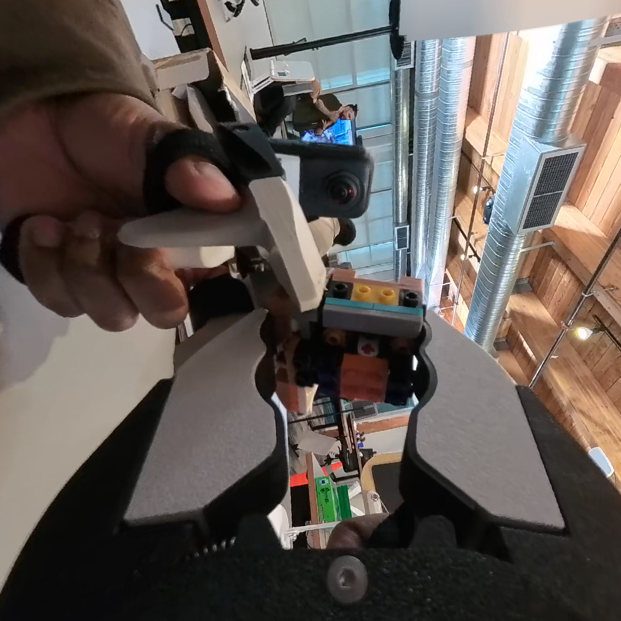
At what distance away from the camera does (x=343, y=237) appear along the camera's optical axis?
2.513m

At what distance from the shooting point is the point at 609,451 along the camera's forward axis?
276.9 cm

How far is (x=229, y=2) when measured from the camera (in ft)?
5.711

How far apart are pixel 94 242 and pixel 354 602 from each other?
0.164 meters

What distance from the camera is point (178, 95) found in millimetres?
513

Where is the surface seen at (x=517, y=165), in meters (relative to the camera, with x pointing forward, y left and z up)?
(2.622, -1.613, 1.105)

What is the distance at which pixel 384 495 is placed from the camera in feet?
1.796

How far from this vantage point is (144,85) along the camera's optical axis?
206mm

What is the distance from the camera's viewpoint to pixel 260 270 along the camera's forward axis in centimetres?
19.9

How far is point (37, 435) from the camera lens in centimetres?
19.1

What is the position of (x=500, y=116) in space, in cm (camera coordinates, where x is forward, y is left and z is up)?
(408.0, -226.7, 226.8)

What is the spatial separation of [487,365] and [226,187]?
10.5 centimetres

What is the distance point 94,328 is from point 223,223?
17.7cm

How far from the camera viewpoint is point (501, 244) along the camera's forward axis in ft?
10.261

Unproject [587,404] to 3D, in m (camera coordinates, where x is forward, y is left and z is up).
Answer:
(3.098, -2.740, -0.932)
